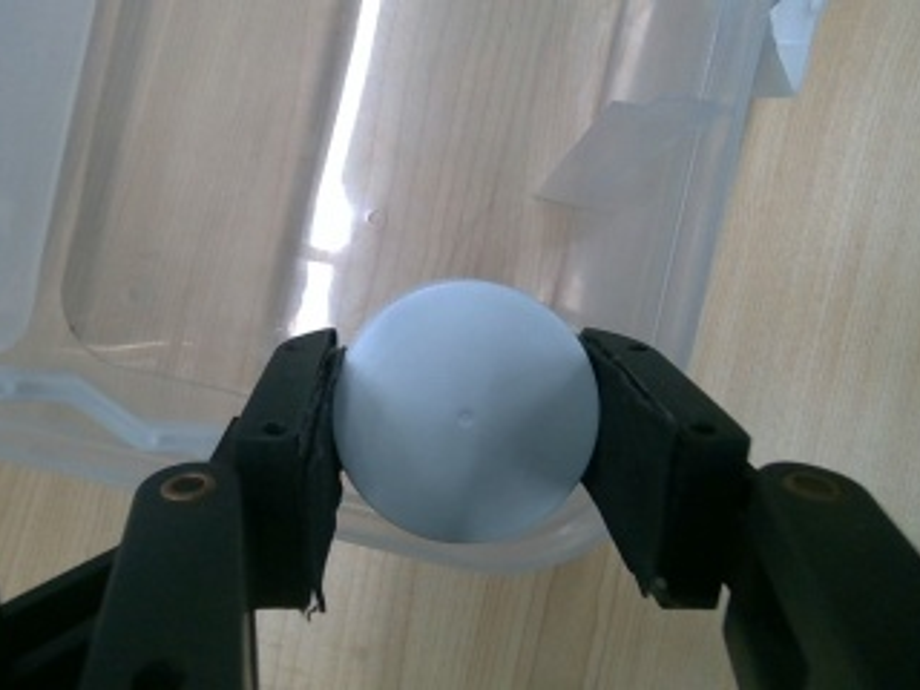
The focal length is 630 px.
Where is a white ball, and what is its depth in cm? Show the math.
Position in the image: (467, 409)
Edge pixels: (334, 412), (596, 412)
Apparent size = 596 − 334 = 262 px
Actual size ≈ 3.6 cm
Depth = focal length × actual size ÷ apparent size = 630 × 3.6 ÷ 262 = 8.7 cm
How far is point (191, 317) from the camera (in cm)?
22.3
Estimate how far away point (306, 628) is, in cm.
22.5
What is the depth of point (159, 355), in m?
0.22
